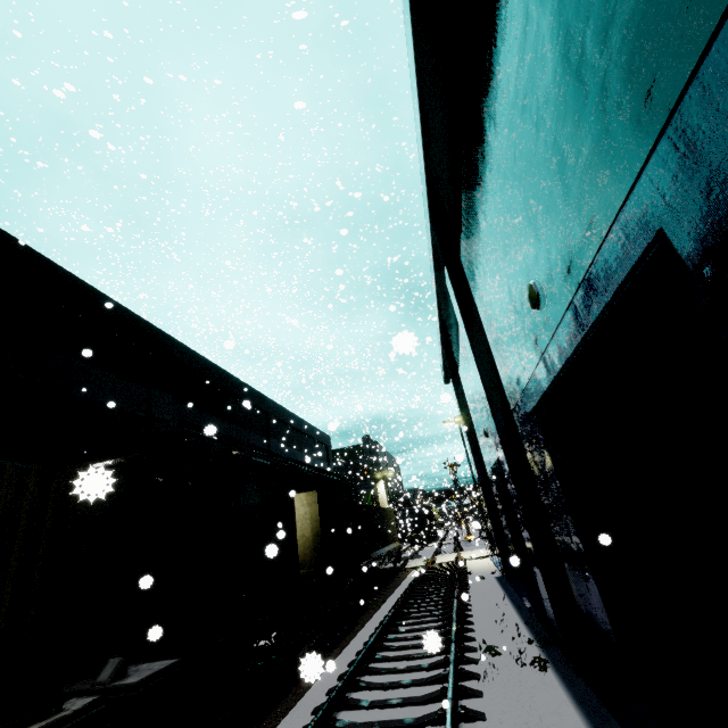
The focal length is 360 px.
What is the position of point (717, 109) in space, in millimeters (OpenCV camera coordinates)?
(2020, -1454, 2082)

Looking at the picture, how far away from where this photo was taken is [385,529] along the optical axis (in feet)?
79.3

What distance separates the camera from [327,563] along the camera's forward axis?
38.8ft

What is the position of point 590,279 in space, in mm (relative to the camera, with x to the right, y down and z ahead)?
(2433, -909, 3902)

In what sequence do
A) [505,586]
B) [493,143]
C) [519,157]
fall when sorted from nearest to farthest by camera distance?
[519,157]
[493,143]
[505,586]

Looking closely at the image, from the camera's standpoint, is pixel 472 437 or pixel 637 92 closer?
pixel 637 92

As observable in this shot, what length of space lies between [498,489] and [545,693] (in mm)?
10106

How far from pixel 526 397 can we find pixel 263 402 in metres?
16.4

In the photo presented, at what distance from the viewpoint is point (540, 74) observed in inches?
154

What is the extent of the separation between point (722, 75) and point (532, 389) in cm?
555

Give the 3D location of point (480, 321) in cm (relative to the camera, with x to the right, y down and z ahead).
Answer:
(332, -121, 1037)

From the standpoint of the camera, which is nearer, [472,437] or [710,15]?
[710,15]

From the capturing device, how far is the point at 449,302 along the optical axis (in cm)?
1345

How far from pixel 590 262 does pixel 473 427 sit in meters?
16.1

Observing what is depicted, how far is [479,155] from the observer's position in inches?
268

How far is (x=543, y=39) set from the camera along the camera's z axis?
3.71 metres

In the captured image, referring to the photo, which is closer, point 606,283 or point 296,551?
point 606,283

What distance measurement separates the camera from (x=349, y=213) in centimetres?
867

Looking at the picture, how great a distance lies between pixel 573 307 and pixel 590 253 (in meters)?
0.85

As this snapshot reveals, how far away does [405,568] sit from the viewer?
26.1 m

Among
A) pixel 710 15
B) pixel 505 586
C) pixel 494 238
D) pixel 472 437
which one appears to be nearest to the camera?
pixel 710 15

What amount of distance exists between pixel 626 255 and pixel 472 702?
23.0ft

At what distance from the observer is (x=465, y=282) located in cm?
1095
